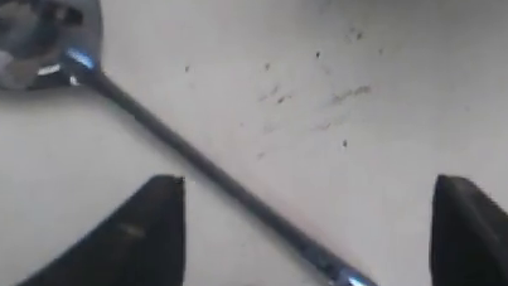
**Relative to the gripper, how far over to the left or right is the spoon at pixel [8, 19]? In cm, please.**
Just about 6.9 centimeters left.

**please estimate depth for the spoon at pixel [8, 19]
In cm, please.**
That's 14.2 centimeters.

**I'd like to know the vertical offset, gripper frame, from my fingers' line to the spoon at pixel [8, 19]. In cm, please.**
The spoon at pixel [8, 19] is 3.0 centimeters up.

